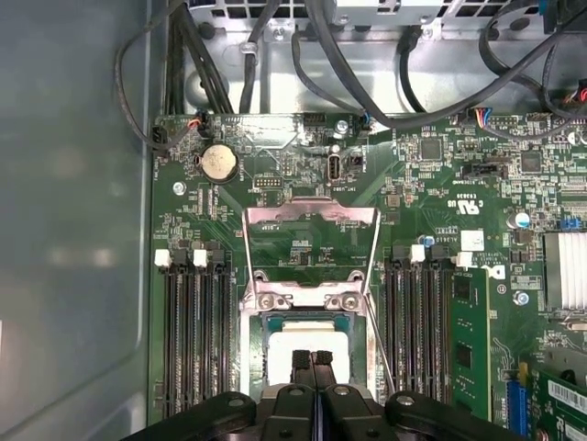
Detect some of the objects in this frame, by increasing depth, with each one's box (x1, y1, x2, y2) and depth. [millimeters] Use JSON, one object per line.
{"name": "black cable", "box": [305, 0, 587, 130], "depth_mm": 162}
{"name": "green expansion card", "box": [149, 114, 587, 434], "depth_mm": 190}
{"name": "blue connector", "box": [506, 380, 527, 437], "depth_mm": 194}
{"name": "metal CPU socket bracket", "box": [240, 197, 394, 393], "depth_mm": 197}
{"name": "black RAM slot", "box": [216, 265, 232, 393], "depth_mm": 199}
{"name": "black RAM slot", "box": [162, 270, 178, 418], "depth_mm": 200}
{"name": "black RAM slot", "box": [183, 274, 198, 409], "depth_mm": 200}
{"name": "black cable", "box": [479, 0, 547, 109], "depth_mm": 201}
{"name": "black RAM slot", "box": [422, 265, 437, 397], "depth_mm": 201}
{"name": "black cable", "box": [542, 46, 586, 120], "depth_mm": 202}
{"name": "blue connector", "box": [560, 218, 581, 231], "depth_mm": 202}
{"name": "black RAM slot", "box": [391, 264, 407, 390], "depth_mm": 203}
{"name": "black RAM slot", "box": [404, 269, 416, 390], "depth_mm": 203}
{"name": "black RAM slot", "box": [197, 265, 214, 401], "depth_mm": 204}
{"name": "black cable", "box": [239, 0, 281, 114], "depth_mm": 222}
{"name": "black cable", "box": [173, 4, 224, 113], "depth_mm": 222}
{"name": "black cable", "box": [396, 26, 426, 113], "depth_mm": 223}
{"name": "black cable", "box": [176, 5, 234, 114], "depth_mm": 223}

